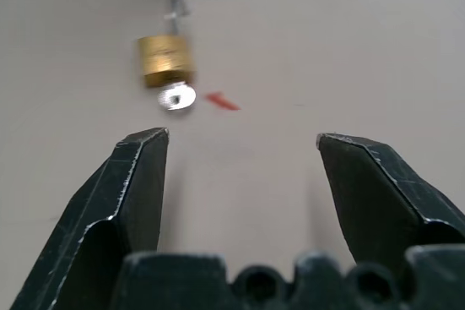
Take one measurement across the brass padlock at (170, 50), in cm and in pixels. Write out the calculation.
Real size ≈ 2.5 cm
Opposite edges: (140, 54), (188, 48)
Size in pixels = √((188 - 140)² + (54 - 48)²) = 48 px
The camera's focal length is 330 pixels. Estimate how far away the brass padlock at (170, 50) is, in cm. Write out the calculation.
Depth = focal length × real size / size in pixels = 330 × 2.5 / 48 = 17.2 cm
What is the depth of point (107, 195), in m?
0.06
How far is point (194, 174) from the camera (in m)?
0.14
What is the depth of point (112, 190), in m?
0.07
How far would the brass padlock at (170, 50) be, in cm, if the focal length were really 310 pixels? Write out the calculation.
Depth = focal length × real size / size in pixels = 310 × 2.5 / 48 = 16.1 cm
